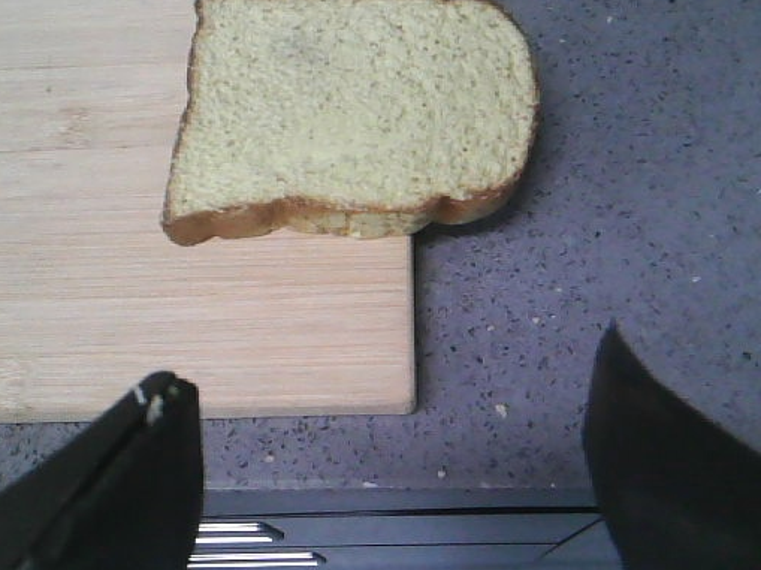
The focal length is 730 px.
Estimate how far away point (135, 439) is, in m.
0.09
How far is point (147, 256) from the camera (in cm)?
28.5
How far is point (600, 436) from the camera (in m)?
0.11
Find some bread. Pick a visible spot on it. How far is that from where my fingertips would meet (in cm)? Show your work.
Where the fingertips would meet: at (392, 419), depth ≈ 11.7 cm
Bread: at (359, 114), depth ≈ 28.7 cm
Ahead = object depth − fingertip depth = 28.7 − 11.7 = 17.0 cm
Right of the fingertips ≈ -0.9 cm
Down from the fingertips ≈ -7.2 cm
Total distance = √(ahead² + right² + down²) = √(17.0² + (-0.9)² + (-7.2)²) = 18.5 cm
